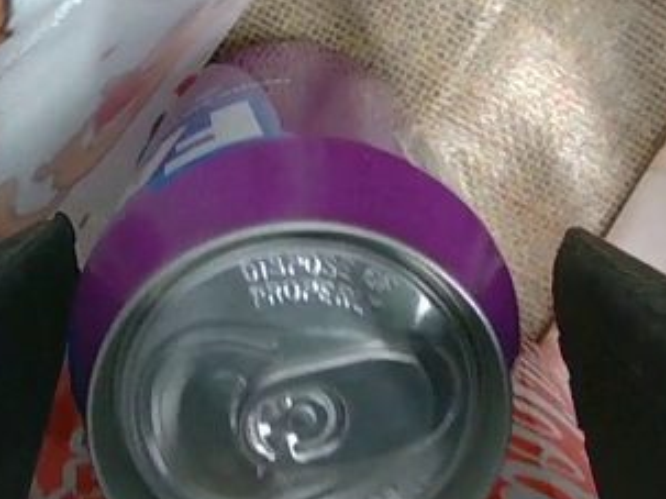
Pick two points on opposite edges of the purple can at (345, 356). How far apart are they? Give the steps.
Actual span ≈ 5.8 cm
Endpoints: (104, 236), (507, 437)
Span in pixels = sqrt((507 - 104)^2 + (437 - 236)^2) = 450 px
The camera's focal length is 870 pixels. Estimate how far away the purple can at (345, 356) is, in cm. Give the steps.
Distance from the camera = focal length * actual span / span in pixels = 870 * 5.8 / 450 = 11.2 cm
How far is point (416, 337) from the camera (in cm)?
10.4
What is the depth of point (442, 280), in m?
0.104
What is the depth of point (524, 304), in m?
0.227
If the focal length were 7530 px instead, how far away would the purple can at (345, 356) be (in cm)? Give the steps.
Distance from the camera = focal length * actual span / span in pixels = 7530 * 5.8 / 450 = 97.1 cm
